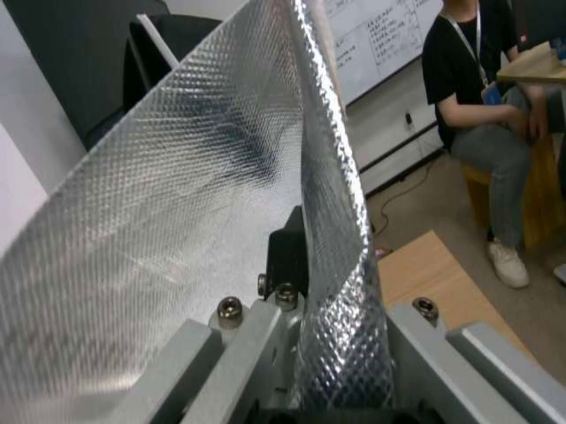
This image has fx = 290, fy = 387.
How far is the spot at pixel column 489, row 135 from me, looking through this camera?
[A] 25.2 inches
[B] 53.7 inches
[B]
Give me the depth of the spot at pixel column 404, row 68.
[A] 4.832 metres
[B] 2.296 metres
[B]
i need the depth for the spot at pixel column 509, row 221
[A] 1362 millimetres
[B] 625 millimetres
[A]
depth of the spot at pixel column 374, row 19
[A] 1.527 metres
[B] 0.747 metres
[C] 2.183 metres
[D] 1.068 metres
[C]
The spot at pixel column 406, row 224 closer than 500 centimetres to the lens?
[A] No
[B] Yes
[B]
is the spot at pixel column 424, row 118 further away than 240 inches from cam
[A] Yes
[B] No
[B]
